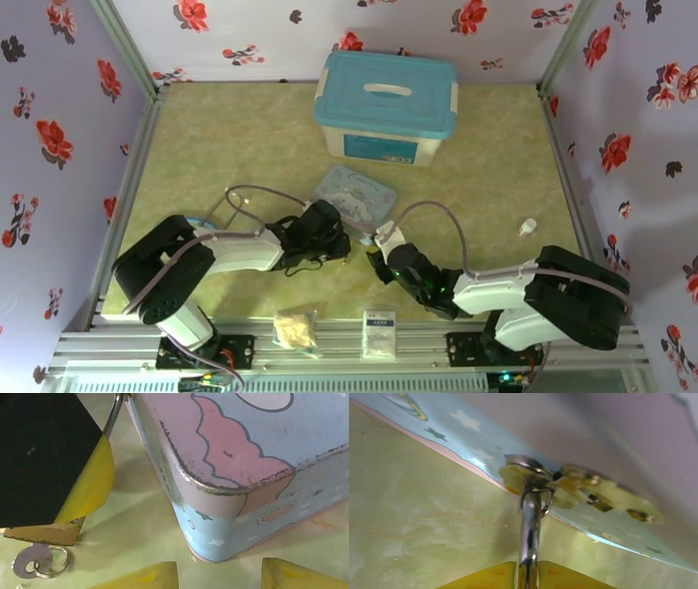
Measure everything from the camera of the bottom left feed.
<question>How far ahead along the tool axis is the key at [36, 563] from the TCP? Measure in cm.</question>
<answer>3.3 cm.</answer>
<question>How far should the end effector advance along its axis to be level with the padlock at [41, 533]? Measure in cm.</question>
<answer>3.1 cm.</answer>
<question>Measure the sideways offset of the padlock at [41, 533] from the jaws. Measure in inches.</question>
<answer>2.9 in left.</answer>
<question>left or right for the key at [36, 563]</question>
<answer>Left.</answer>
